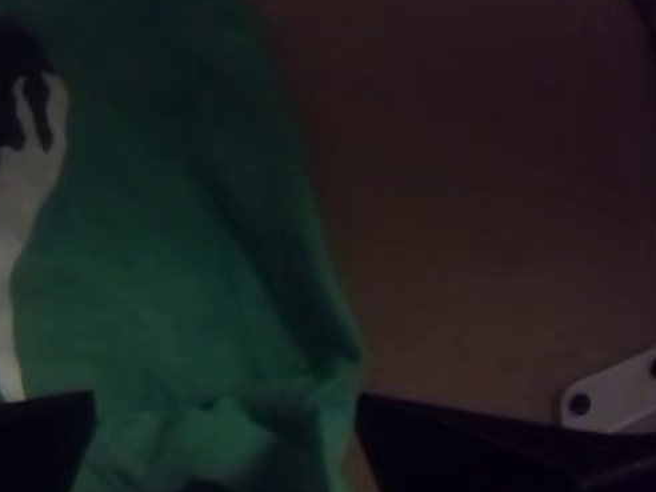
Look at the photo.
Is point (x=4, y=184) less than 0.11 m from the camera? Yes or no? No.
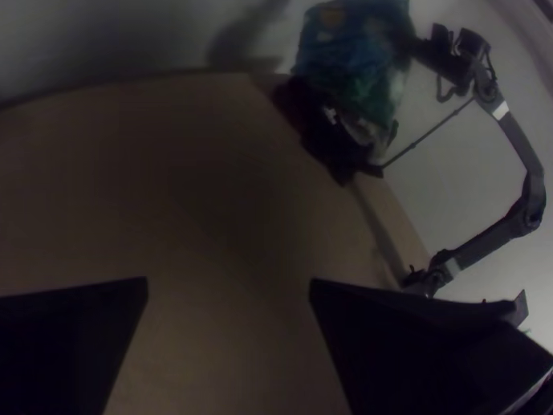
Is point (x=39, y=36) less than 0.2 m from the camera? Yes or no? No.
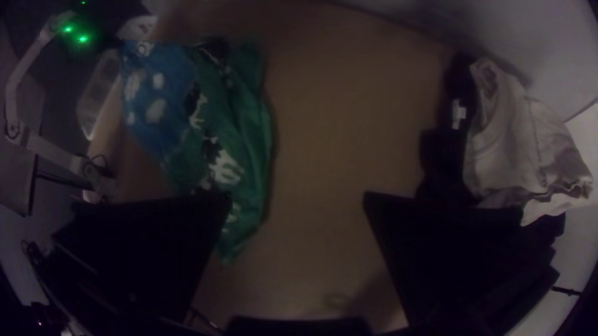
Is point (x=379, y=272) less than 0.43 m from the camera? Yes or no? Yes.
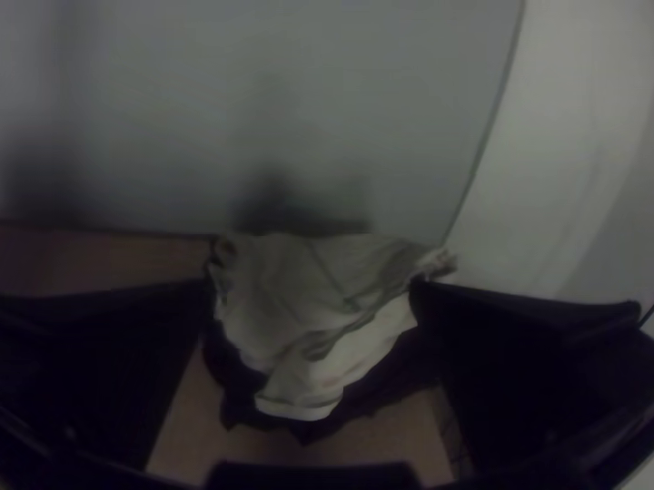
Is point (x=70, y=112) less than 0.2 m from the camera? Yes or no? No.
